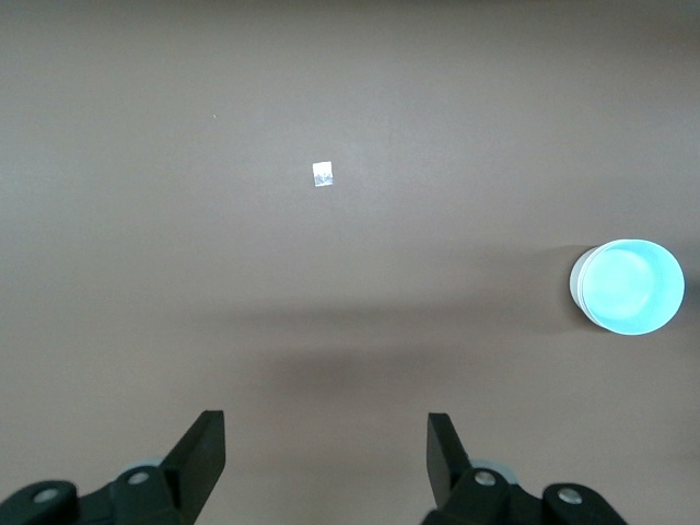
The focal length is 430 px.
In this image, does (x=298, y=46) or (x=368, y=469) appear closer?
(x=298, y=46)

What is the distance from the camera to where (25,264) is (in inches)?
22.83

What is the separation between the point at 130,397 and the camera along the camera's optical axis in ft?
1.963

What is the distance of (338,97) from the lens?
21.91 inches

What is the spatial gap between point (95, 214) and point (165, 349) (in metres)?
0.207

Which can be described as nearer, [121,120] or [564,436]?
[121,120]

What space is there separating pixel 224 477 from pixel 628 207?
0.680 meters

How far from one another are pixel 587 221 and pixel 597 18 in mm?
263

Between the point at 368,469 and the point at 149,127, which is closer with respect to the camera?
the point at 149,127

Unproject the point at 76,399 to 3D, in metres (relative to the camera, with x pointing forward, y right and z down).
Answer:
(0.599, -0.395, 0.189)

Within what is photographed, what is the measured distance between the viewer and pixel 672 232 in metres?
0.572

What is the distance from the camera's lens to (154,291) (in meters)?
0.583

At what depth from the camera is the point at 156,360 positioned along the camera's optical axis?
1.944 ft

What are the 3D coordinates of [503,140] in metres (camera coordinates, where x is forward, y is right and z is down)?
(0.561, 0.200, -0.169)

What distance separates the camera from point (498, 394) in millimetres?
595

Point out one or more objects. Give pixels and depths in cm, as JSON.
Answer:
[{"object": "blue bowl", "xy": [631, 286], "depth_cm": 56.7}]

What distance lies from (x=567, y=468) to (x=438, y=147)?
49.2 centimetres

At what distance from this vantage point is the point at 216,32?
0.548 meters
